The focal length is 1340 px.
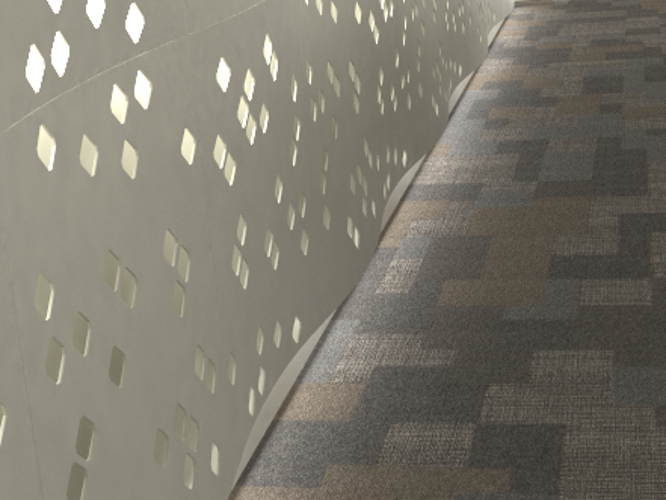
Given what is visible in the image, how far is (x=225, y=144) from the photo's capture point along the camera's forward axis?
6.43 feet

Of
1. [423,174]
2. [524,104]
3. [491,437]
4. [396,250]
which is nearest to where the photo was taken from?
[491,437]

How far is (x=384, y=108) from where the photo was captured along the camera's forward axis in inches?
126

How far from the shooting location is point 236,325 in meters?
2.03

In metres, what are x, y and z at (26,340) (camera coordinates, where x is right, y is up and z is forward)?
(-0.31, -0.09, 1.34)

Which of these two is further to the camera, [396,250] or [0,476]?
[396,250]

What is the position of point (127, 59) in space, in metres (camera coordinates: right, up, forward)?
(-0.26, 0.24, 1.65)

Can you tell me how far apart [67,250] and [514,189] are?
2.36 m

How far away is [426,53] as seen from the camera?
378cm

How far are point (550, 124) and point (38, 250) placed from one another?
318cm

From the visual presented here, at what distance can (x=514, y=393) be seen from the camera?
96.0 inches

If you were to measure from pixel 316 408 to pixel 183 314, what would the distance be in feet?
2.34

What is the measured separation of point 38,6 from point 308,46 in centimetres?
115

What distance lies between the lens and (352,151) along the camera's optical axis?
9.19 feet

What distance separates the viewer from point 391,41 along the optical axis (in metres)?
3.27

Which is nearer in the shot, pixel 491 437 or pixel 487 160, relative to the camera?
pixel 491 437

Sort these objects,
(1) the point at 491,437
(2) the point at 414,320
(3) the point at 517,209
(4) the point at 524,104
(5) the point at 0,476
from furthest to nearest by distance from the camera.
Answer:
(4) the point at 524,104, (3) the point at 517,209, (2) the point at 414,320, (1) the point at 491,437, (5) the point at 0,476

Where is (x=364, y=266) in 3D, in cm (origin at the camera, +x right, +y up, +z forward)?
(7, -3, 282)

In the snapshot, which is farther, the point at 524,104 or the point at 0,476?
the point at 524,104

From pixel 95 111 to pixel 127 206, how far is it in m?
0.13

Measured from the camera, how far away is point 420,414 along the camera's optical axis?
2.39 m

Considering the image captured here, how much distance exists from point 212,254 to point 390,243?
56.9 inches

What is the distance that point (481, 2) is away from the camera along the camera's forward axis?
5.06 meters
